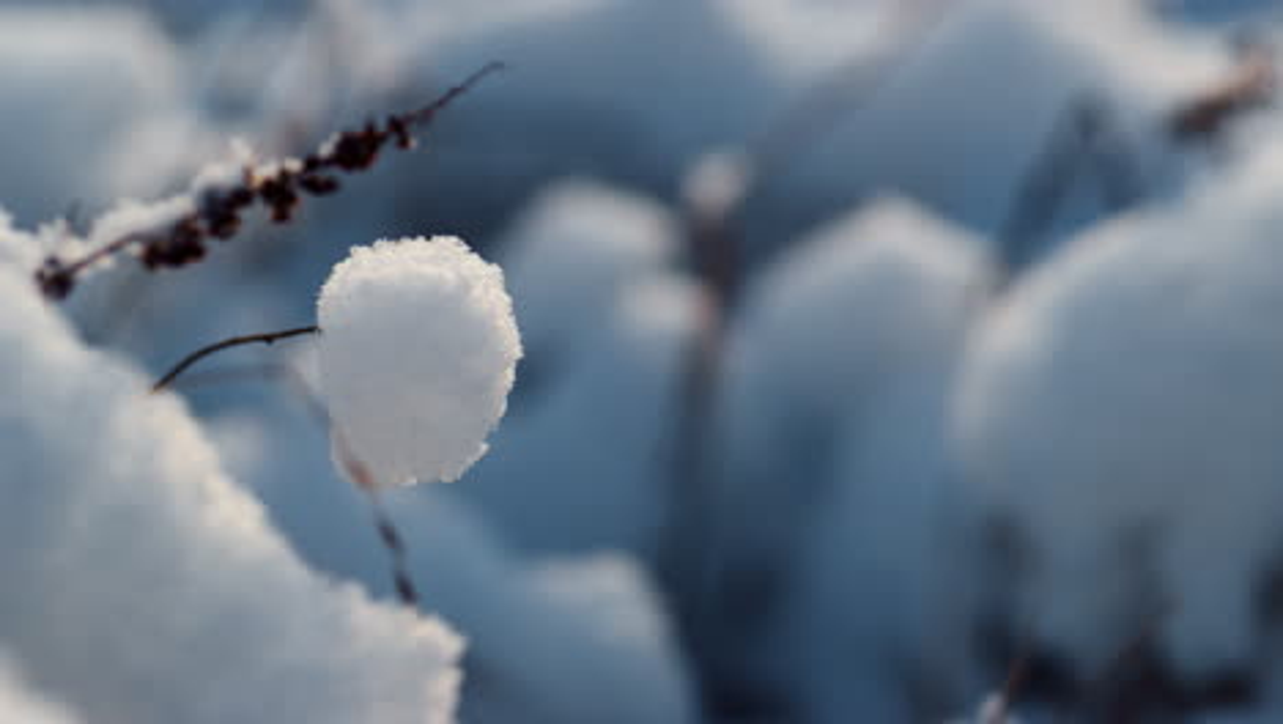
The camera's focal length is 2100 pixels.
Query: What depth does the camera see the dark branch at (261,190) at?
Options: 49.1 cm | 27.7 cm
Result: 27.7 cm
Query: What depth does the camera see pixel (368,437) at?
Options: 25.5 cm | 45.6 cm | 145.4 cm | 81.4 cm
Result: 25.5 cm
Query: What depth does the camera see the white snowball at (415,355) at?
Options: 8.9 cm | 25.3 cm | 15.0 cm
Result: 25.3 cm
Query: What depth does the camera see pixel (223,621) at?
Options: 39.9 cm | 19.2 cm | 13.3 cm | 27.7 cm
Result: 27.7 cm
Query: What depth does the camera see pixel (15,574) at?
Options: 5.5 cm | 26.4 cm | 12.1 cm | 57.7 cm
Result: 26.4 cm
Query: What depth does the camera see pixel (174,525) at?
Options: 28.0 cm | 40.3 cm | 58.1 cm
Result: 28.0 cm
